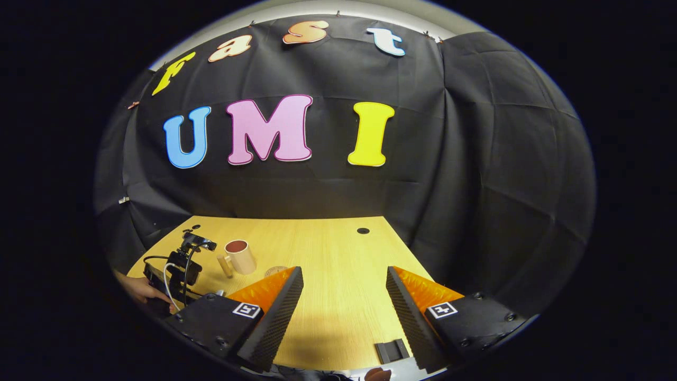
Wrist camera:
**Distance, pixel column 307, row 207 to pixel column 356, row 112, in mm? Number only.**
519

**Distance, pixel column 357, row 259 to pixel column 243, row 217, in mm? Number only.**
610

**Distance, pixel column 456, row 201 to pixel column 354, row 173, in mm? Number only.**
503

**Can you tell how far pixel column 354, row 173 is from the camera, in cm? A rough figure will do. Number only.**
73

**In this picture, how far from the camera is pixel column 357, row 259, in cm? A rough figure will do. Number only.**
51

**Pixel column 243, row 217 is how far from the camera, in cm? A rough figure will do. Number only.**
76

